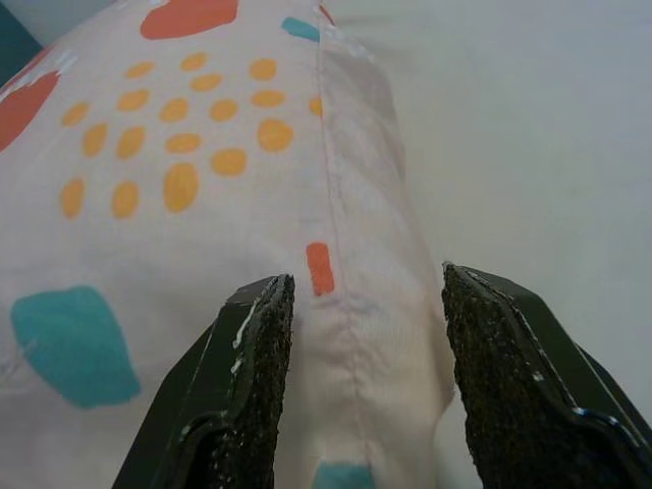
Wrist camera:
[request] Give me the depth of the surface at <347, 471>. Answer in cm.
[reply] I'd estimate 12 cm.
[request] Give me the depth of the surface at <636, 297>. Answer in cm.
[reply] Roughly 20 cm.
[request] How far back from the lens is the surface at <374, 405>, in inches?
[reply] Maybe 5 in.
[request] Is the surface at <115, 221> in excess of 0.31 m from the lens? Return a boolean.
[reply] False
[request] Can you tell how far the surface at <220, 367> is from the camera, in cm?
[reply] 7 cm or so.
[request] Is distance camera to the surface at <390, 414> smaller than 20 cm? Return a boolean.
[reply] True
